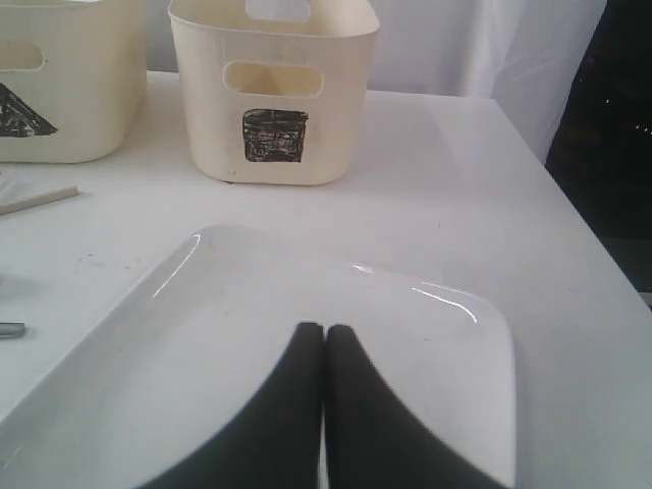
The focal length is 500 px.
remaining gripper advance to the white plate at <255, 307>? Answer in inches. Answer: 8.2 inches
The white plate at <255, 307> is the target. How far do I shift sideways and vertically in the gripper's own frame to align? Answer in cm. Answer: left by 4.6 centimeters / down by 10.5 centimeters
